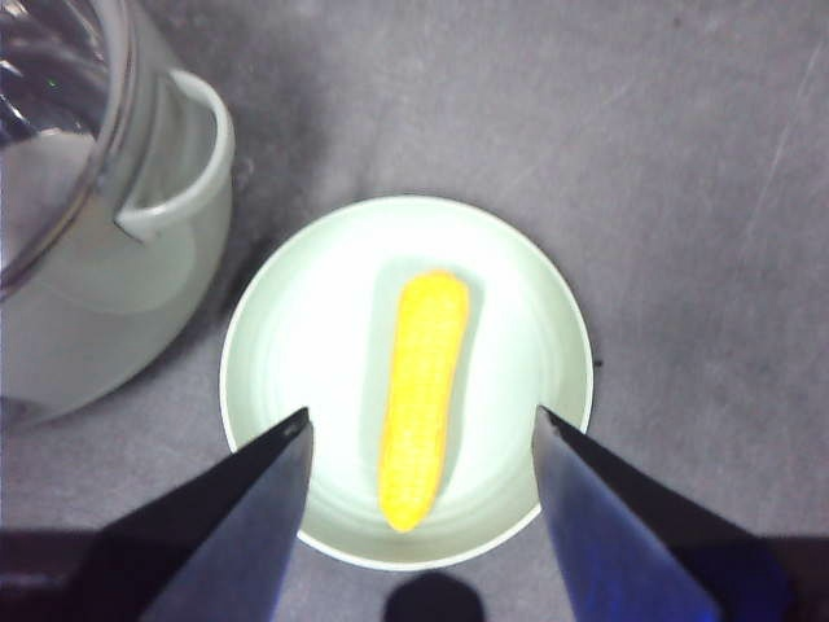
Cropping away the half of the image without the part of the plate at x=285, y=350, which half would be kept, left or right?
Left

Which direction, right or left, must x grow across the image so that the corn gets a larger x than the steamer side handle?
Right

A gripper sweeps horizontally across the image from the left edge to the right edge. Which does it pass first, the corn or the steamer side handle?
The steamer side handle

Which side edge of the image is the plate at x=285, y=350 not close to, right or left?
Right

